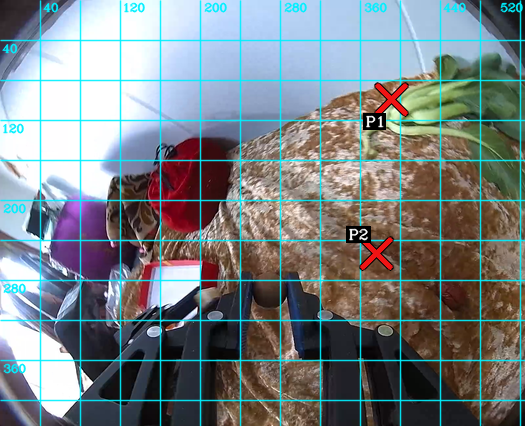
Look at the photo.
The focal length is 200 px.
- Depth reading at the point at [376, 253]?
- roughly 14.7 centimeters
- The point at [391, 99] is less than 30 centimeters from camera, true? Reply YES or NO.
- YES
